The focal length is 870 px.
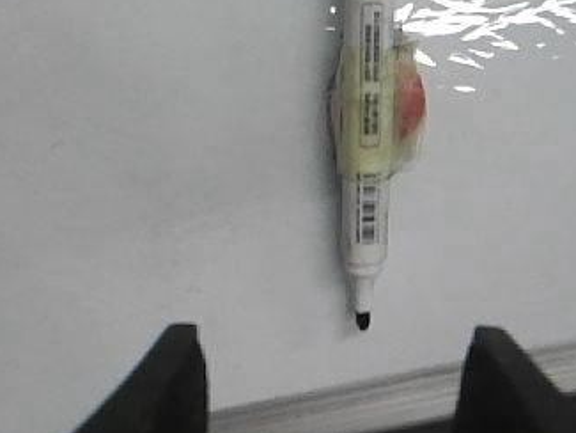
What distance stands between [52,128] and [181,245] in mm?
56

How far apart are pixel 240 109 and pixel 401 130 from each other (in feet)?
0.173

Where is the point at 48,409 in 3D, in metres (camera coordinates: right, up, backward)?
(-0.081, -0.064, -0.310)

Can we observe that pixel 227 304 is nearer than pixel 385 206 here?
No

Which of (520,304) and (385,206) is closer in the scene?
(385,206)

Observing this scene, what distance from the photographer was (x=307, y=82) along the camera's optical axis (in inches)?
10.95

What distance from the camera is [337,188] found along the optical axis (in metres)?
0.289

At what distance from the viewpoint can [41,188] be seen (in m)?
0.287

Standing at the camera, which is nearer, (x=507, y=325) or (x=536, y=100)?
(x=536, y=100)

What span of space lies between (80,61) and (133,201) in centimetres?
4.8

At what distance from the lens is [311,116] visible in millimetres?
281

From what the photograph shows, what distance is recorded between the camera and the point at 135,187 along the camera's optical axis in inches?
11.30

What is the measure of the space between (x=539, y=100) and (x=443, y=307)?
0.078 m

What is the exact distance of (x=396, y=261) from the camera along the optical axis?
11.69 inches

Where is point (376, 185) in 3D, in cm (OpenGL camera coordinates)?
(2.7, 0.9, -26.5)

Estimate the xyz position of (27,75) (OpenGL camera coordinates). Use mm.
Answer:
(-81, 44, -276)

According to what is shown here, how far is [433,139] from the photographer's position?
0.285 meters

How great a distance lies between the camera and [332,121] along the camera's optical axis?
0.883 feet

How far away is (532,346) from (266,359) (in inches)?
3.65

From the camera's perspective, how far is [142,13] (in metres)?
0.271

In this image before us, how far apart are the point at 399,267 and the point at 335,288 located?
23 millimetres
